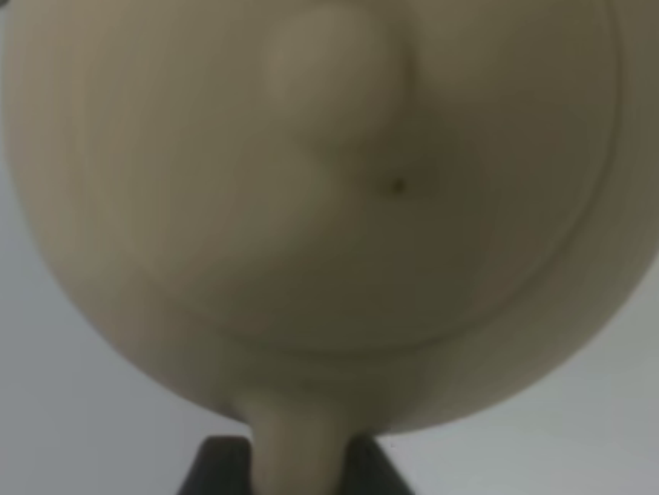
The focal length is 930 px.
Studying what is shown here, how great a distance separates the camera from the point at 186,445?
374 millimetres

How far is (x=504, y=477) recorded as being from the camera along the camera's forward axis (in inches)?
12.24

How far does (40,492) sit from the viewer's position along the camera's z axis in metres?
0.36

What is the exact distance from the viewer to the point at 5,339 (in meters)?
0.36

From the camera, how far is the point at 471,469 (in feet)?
1.05

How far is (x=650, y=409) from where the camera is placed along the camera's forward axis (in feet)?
0.82

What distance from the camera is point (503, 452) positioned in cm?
30.6

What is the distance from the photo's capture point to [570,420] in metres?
0.28

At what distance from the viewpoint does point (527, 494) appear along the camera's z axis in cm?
30.8

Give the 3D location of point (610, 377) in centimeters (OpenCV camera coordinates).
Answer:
(7.4, 3.4, 25.5)
